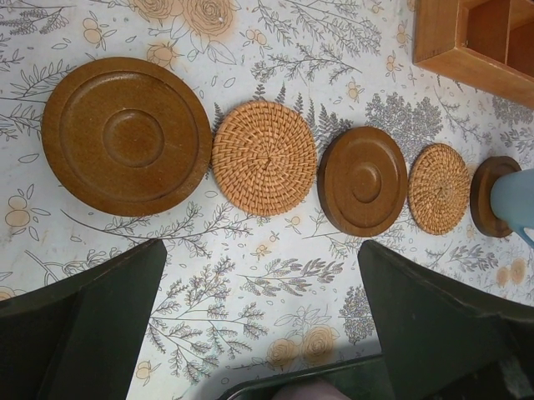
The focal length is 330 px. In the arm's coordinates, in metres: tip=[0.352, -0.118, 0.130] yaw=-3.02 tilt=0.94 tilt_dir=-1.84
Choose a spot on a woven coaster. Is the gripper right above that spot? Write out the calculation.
Woven coaster: pixel (264, 158)
Spot straight below the gripper: (192, 223)
Error right in the image ≈ 0.059 m
Error up in the image ≈ 0.052 m
Image right, in the arm's axes = (cos(yaw), sin(yaw)) = (cos(-3.02), sin(-3.02)) = (-0.993, -0.121)
Image up, in the arm's axes = (-sin(yaw), cos(yaw)) = (0.121, -0.993)
Move = error right * image right + error up * image up = 0.059 * (-0.993, -0.121) + 0.052 * (0.121, -0.993) = (-0.052, -0.059) m
Target = tip + move = (0.352, -0.118) + (-0.052, -0.059) = (0.300, -0.177) m
Distance to move = sqrt((-0.052)^2 + (-0.059)^2) = 0.079 m
Lined up (within 0.02 m)? 0.079 >= 0.02, so no
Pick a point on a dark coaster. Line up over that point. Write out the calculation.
Dark coaster: pixel (127, 135)
Spot straight below the gripper: (192, 223)
Error right in the image ≈ -0.047 m
Error up in the image ≈ 0.063 m
Image right, in the arm's axes = (cos(yaw), sin(yaw)) = (cos(-3.02), sin(-3.02)) = (-0.993, -0.121)
Image up, in the arm's axes = (-sin(yaw), cos(yaw)) = (0.121, -0.993)
Move = error right * image right + error up * image up = -0.047 * (-0.993, -0.121) + 0.063 * (0.121, -0.993) = (0.054, -0.057) m
Target = tip + move = (0.352, -0.118) + (0.054, -0.057) = (0.406, -0.175) m
Distance to move = sqrt(0.054^2 + (-0.057)^2) = 0.079 m
Lined up before moving (within 0.02 m)? 0.079 >= 0.02, so no
